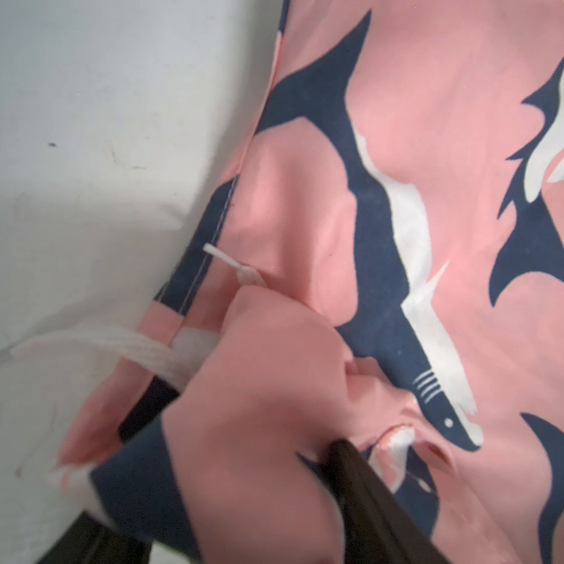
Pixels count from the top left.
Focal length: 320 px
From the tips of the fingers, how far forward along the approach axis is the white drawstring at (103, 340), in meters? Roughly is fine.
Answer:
0.01 m
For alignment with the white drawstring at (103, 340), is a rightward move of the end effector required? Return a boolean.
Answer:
False
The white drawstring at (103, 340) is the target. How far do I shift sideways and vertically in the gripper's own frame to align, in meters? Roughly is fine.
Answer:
Left by 0.04 m, then up by 0.03 m
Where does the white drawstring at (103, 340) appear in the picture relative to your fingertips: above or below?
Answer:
Above
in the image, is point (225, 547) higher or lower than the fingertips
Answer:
Lower
